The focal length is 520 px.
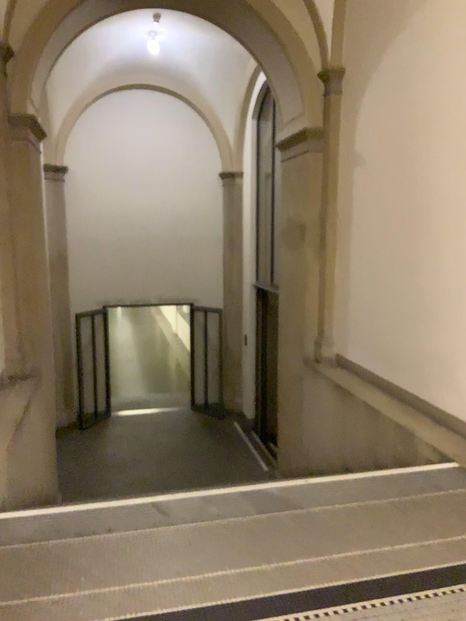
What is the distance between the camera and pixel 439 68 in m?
3.86

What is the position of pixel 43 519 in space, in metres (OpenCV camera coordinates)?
(-0.97, 1.07, 2.66)

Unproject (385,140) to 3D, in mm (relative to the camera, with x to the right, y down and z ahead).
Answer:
(1357, -1501, 4664)

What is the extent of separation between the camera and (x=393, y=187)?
456cm

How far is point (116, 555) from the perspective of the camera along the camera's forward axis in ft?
7.85

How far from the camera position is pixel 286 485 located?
9.97ft

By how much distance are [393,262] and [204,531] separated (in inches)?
117

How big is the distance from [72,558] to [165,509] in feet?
1.75

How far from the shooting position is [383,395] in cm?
471

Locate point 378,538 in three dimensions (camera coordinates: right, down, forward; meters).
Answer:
(0.70, 1.11, 2.53)

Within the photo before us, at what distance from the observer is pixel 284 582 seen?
87.0 inches

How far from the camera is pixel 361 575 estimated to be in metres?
2.26

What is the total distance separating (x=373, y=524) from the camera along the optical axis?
2662 millimetres

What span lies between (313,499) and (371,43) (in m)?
4.18

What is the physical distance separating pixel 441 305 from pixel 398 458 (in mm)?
1261

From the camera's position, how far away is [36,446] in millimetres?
4145

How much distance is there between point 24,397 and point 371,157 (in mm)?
3789
